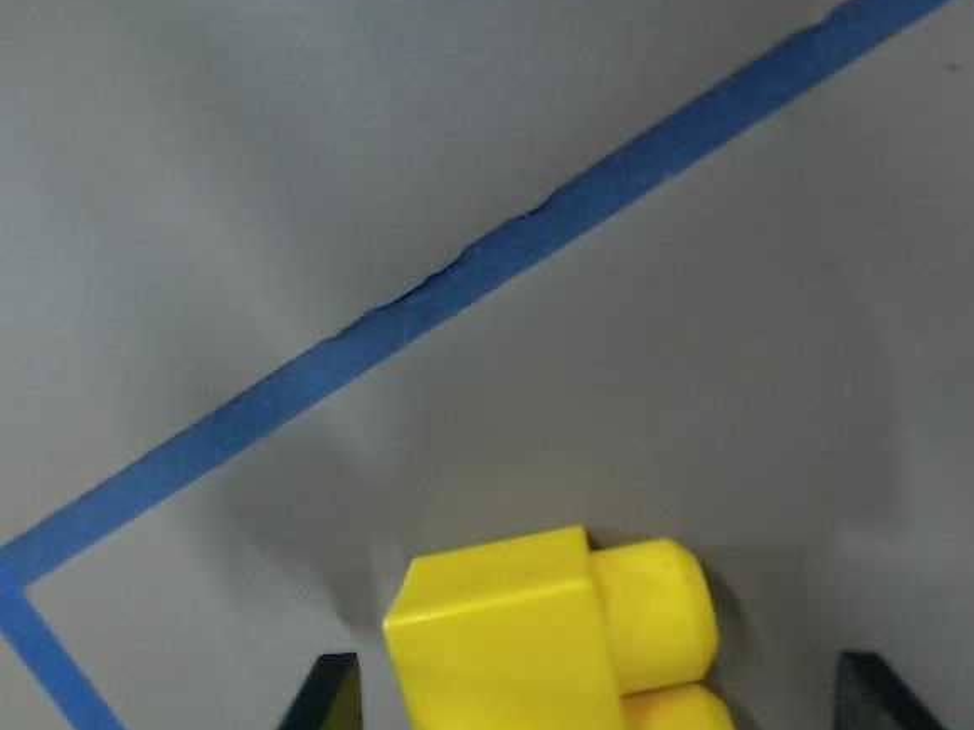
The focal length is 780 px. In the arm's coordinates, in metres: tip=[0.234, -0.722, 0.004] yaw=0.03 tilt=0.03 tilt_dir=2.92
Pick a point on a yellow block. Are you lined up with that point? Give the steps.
Yellow block: pixel (522, 640)
Going straight down, the gripper lands at: (603, 666)
Error right in the image ≈ -0.014 m
Error up in the image ≈ 0.017 m
Image right, in the arm's axes = (cos(yaw), sin(yaw)) = (cos(0.03), sin(0.03)) = (1.000, 0.030)
Image up, in the arm's axes = (-sin(yaw), cos(yaw)) = (-0.030, 1.000)
Move = error right × image right + error up × image up = -0.014 × (1.000, 0.030) + 0.017 × (-0.030, 1.000) = (-0.015, 0.017) m
New position = tip + move = (0.234, -0.722) + (-0.015, 0.017) = (0.219, -0.705) m
Distance to move = √((-0.015)² + 0.017²) = 0.023 m
Lined up (within 0.02 m)? 0.023 ≥ 0.02, so no
